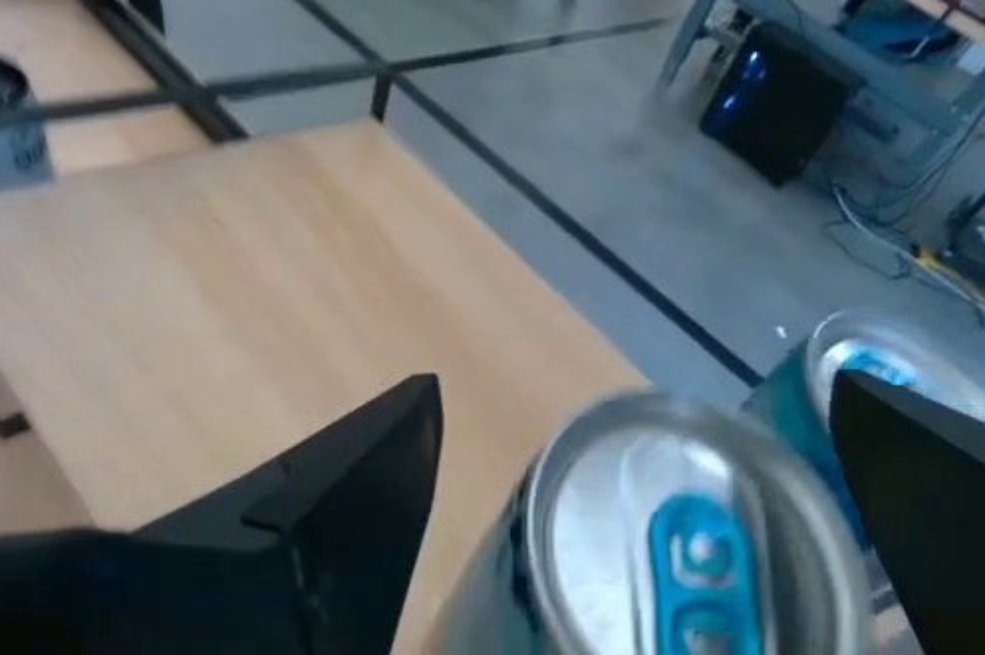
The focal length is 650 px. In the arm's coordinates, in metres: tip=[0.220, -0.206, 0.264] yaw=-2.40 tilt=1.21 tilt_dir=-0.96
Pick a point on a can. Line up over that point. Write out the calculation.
Can: pixel (584, 566)
Where the gripper would land: (631, 406)
Gap right in the picture ≈ -0.007 m
Gap up in the picture ≈ -0.028 m
Picture right, in the arm's axes = (cos(yaw), sin(yaw)) = (cos(-2.40), sin(-2.40)) = (-0.737, -0.675)
Picture up, in the arm's axes = (-sin(yaw), cos(yaw)) = (0.675, -0.737)
Move = gap right × picture right + gap up × picture up = -0.007 × (-0.737, -0.675) + (-0.028) × (0.675, -0.737) = (-0.014, 0.025) m
Goal = tip + move = (0.220, -0.206) + (-0.014, 0.025) = (0.206, -0.181) m
Distance to move = √((-0.014)² + 0.025²) = 0.029 m
Lined up before the move (within 0.02 m)? 0.029 ≥ 0.02, so no
